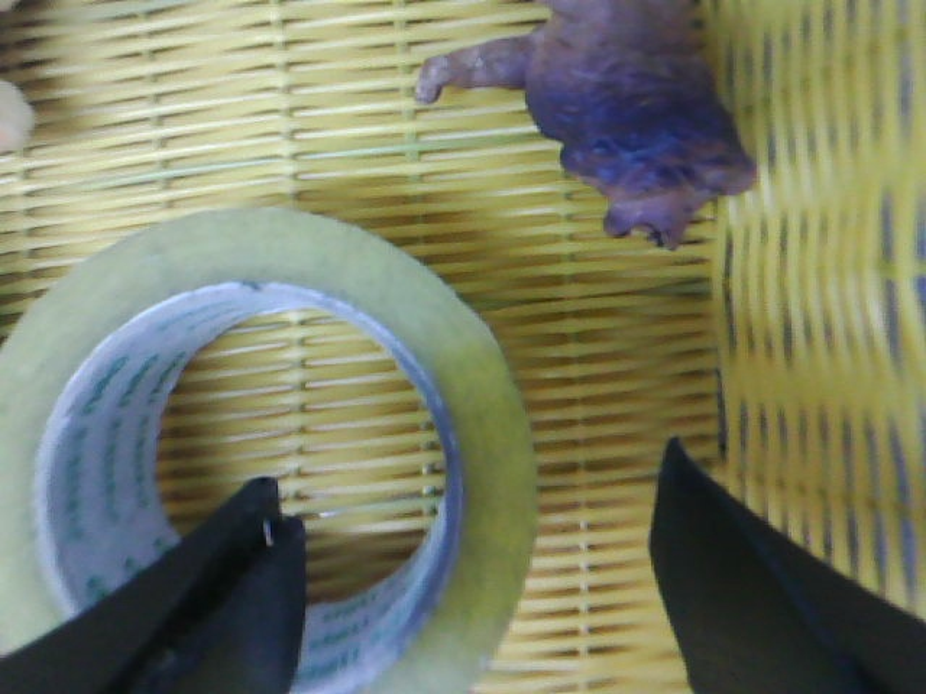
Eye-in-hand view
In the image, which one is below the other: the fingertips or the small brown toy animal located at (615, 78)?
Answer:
The fingertips.
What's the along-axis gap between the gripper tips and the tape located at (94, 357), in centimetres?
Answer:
3.0 centimetres.
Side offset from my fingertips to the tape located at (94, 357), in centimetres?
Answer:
7.4 centimetres left.
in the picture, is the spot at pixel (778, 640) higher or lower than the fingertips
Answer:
Lower.
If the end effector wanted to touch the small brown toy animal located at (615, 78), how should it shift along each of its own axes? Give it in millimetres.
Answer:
30 millimetres right / 67 millimetres up / 63 millimetres forward.
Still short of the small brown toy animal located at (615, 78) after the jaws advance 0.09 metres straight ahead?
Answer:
No.
